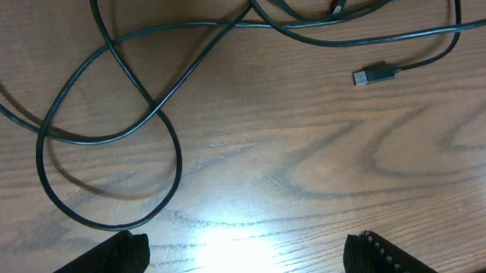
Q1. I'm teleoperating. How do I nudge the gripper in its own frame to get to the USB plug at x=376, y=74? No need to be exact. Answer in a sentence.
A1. The TCP reaches the USB plug at x=376, y=74 after a tool-frame translation of 13 centimetres right, 1 centimetre up and 21 centimetres forward.

